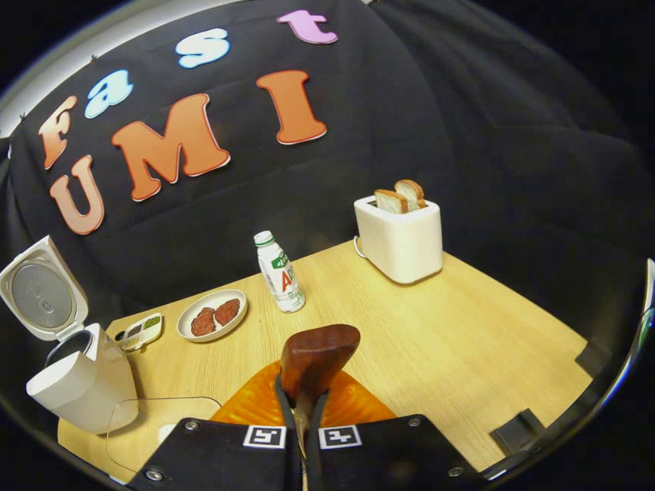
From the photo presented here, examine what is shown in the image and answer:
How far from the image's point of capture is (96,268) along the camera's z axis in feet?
1.951

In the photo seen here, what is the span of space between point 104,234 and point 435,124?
1238 millimetres

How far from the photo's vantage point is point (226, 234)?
694 mm

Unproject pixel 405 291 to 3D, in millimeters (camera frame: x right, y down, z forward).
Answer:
(155, 101, 453)

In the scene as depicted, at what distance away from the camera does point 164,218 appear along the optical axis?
0.619m

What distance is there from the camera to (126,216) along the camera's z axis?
57.3 centimetres

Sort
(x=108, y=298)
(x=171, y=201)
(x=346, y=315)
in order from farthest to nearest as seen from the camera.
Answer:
(x=108, y=298), (x=171, y=201), (x=346, y=315)

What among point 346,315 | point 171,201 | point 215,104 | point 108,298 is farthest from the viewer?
point 108,298

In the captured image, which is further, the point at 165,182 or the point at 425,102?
the point at 425,102

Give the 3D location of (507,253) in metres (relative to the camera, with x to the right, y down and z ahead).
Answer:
(0.633, 0.022, 0.675)

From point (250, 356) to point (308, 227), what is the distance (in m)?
0.476

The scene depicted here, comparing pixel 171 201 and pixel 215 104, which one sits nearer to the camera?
pixel 215 104

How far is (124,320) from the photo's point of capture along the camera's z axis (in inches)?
24.77

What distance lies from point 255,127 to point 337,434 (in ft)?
2.406

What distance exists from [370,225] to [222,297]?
0.437m

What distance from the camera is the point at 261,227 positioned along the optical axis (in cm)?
71.4

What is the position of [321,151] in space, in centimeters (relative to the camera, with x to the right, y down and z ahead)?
(-1.1, -31.3, 66.9)

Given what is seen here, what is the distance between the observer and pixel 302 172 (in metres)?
0.681

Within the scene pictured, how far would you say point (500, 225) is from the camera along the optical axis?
0.671 metres

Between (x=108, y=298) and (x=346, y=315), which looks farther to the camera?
(x=108, y=298)

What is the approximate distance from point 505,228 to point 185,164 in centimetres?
103.5

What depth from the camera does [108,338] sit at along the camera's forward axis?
12.80 inches

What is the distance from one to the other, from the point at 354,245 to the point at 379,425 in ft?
2.179
